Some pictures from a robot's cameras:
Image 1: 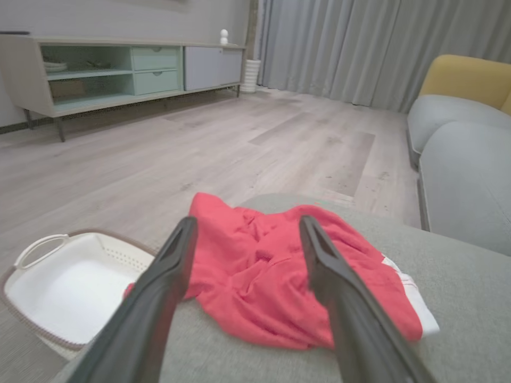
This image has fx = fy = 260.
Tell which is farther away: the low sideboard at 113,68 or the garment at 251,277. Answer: low sideboard
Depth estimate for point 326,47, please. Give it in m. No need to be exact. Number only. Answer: 3.4
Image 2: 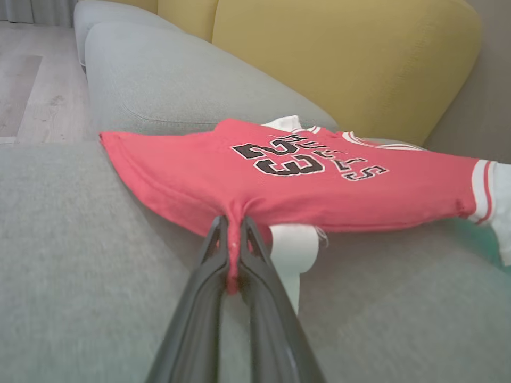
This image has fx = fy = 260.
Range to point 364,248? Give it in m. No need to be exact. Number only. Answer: 0.2
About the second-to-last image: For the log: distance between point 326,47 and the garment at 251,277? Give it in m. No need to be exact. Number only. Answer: 3.8
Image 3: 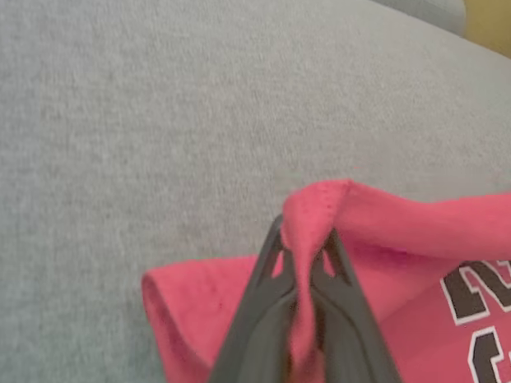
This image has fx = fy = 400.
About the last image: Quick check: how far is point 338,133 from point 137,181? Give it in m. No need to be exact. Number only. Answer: 0.1
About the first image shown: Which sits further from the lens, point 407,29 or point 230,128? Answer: point 407,29
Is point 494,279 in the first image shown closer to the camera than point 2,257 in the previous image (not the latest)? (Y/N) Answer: N
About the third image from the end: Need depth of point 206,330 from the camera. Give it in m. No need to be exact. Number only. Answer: 0.2
